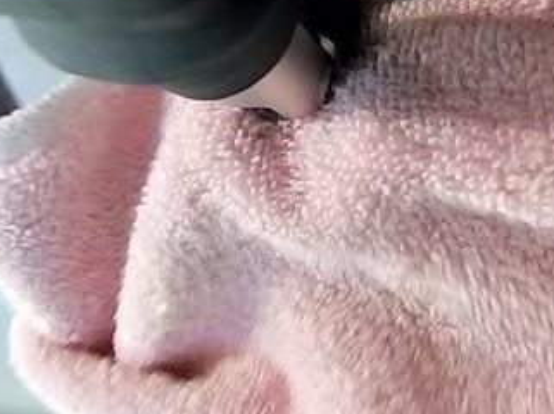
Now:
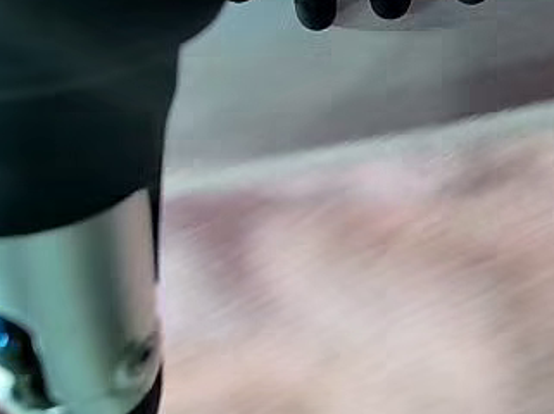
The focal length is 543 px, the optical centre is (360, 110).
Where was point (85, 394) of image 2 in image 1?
moved
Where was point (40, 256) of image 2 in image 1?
moved
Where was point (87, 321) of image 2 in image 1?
moved
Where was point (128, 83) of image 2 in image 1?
on the gripper
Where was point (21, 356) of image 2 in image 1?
on the gripper
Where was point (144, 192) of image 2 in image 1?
on the gripper
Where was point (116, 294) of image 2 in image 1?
on the gripper
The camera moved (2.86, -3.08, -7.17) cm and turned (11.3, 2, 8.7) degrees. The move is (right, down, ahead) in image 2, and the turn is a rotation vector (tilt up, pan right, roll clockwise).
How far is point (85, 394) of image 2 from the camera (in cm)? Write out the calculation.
In image 1: it moved, so can't triangulate
Depth ~ 7.9 cm
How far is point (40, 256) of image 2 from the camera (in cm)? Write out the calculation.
In image 1: it moved, so can't triangulate
Depth ~ 6.5 cm
